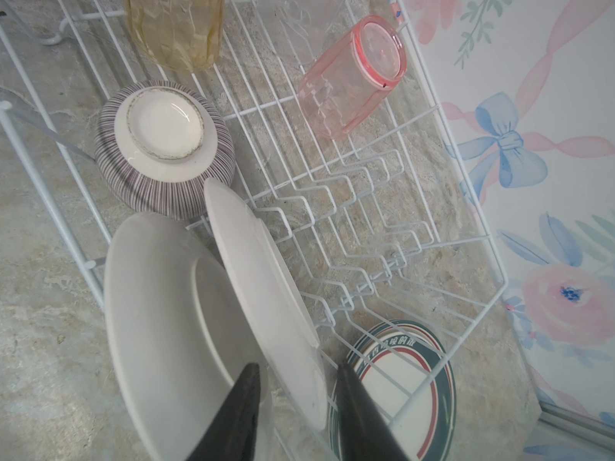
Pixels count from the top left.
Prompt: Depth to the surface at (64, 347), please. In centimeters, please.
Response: Estimated at 20.4cm.

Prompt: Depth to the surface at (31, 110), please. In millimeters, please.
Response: Roughly 209mm.

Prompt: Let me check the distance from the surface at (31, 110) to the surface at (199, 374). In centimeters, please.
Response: About 26.1cm apart.

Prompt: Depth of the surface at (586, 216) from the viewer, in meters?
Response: Maybe 0.382m.

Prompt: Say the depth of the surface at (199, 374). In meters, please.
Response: I'd say 0.111m.

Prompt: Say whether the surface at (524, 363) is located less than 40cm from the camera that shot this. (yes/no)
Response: no

